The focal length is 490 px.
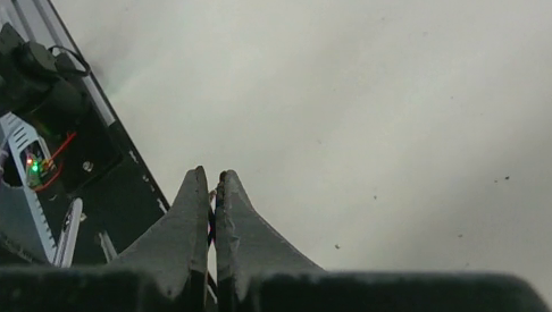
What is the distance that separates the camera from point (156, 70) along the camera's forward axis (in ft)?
1.765

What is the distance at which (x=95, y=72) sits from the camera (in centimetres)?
56.7

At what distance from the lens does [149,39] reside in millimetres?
564

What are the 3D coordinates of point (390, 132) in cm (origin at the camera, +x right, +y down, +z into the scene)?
(9.4, -2.1, 42.6)

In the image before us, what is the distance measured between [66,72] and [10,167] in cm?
15.1

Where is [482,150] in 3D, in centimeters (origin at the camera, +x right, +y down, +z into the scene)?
(15.7, -0.5, 39.8)

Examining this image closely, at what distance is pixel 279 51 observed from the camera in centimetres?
49.7

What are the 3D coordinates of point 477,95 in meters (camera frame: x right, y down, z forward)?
(0.162, -0.050, 0.418)

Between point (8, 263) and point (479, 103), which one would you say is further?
point (479, 103)

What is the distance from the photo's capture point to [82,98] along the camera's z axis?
523 mm

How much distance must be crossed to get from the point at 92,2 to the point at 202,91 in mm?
250

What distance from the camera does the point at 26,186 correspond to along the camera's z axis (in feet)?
1.693

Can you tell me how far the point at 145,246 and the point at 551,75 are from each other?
40.6cm

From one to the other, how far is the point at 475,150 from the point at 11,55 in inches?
15.75

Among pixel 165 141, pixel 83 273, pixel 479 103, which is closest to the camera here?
pixel 83 273

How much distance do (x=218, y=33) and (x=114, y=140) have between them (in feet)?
0.536

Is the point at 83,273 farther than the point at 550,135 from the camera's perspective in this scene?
No

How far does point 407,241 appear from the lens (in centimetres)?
38.6

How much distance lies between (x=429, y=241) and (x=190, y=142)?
23.5cm

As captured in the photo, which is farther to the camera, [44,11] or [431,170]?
[44,11]

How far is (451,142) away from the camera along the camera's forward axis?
16.04 inches

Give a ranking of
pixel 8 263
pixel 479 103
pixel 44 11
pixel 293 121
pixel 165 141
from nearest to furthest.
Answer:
pixel 8 263, pixel 479 103, pixel 293 121, pixel 165 141, pixel 44 11

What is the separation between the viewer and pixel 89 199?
483 mm
